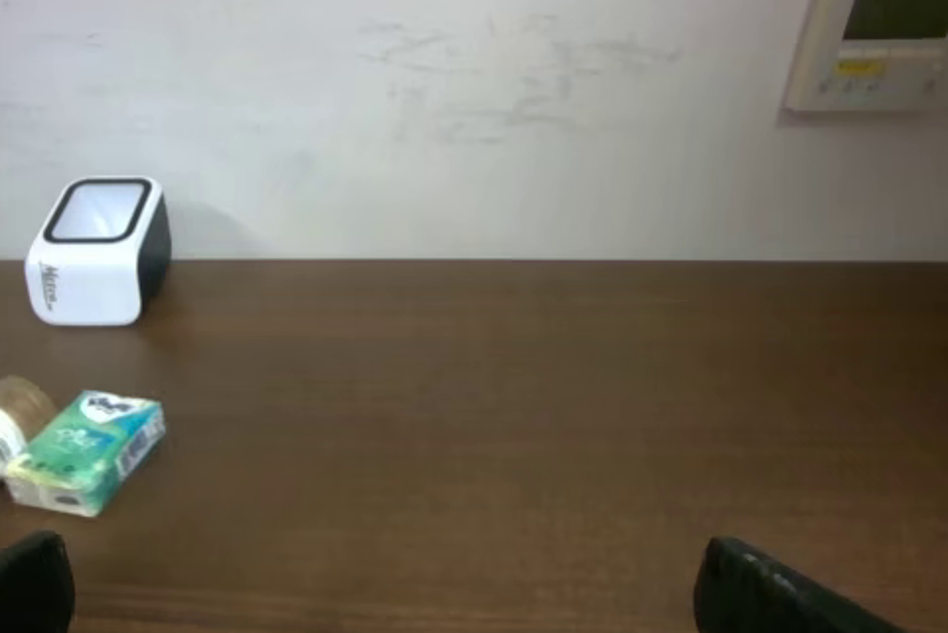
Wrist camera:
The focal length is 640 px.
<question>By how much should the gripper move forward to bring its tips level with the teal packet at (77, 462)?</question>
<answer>About 199 mm along the axis.</answer>
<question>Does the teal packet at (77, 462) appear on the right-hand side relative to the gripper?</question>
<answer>No.</answer>
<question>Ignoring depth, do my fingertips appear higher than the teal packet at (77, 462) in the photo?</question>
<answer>No.</answer>
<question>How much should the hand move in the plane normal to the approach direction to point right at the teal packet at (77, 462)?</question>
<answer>You'd move 158 mm to the left and 126 mm down.</answer>
